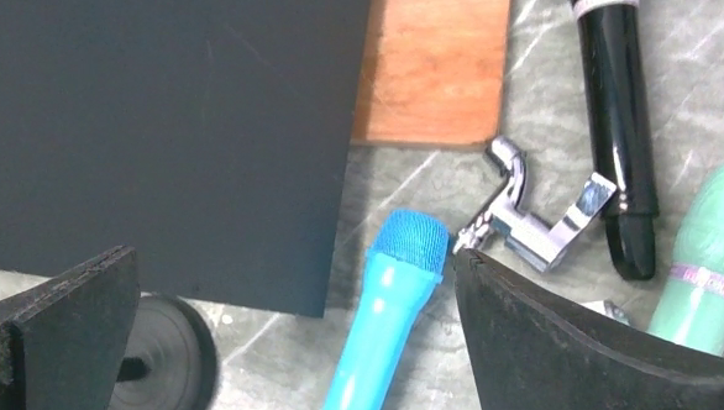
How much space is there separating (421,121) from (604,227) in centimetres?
13.3

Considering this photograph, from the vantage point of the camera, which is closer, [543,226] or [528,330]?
[528,330]

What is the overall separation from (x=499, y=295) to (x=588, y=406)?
0.037 meters

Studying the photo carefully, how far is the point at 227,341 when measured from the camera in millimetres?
391

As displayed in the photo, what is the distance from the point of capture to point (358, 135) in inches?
15.39

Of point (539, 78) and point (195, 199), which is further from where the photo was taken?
point (539, 78)

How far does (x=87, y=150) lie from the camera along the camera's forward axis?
225 millimetres

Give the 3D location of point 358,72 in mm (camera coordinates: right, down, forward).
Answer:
(-3, -94, 379)

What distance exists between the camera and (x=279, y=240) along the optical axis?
0.318 metres

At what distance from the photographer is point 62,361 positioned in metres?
0.101

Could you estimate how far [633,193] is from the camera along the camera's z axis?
31.5 cm

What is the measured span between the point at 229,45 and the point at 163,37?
0.044 metres

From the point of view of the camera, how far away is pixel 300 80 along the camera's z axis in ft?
1.112

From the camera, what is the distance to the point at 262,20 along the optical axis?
0.315m

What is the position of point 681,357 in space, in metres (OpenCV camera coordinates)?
(0.044, 0.021, 0.078)

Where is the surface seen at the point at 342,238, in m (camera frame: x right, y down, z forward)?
(-0.015, 0.024, 0.386)

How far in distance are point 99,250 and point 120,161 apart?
42mm

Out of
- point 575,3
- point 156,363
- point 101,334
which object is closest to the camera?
point 101,334

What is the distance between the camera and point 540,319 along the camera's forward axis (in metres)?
0.095

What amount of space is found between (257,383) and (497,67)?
27.5cm

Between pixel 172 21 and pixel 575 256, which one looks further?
pixel 575 256

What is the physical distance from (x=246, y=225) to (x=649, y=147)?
0.773ft

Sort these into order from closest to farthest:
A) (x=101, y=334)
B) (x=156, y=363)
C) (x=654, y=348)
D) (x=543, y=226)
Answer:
(x=654, y=348) → (x=101, y=334) → (x=543, y=226) → (x=156, y=363)
